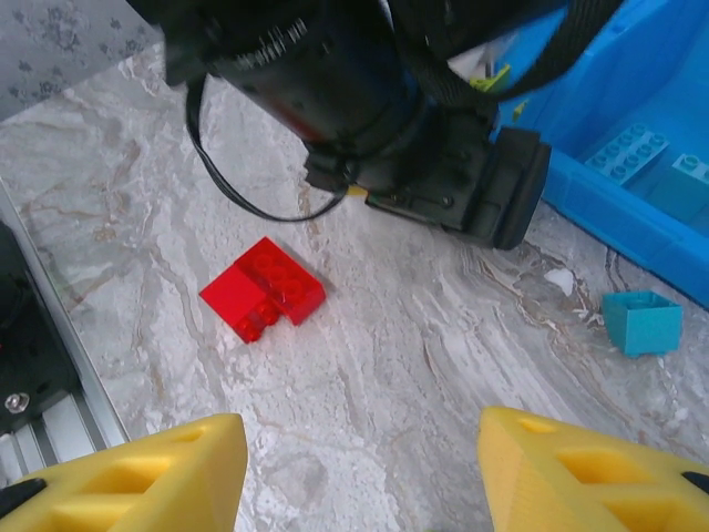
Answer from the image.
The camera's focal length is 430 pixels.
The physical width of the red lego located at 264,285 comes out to 6.3 centimetres.
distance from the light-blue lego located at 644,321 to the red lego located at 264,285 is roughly 24.1 centimetres
